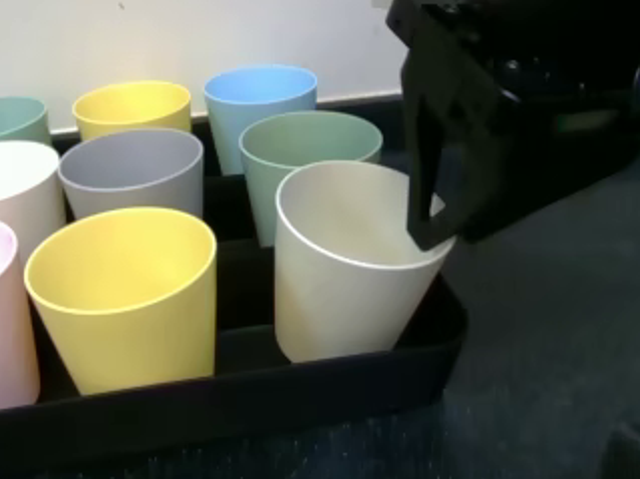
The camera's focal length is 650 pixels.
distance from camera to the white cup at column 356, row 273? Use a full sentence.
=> The white cup at column 356, row 273 sits 25.1 centimeters from the camera.
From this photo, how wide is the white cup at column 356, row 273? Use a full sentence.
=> Measured across, the white cup at column 356, row 273 comes to 6.7 centimeters.
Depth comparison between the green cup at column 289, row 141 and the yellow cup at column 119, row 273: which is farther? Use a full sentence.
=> Ranking the green cup at column 289, row 141 and the yellow cup at column 119, row 273 by depth, the farther comes out as the green cup.
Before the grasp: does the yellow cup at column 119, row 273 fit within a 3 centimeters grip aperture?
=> Nope
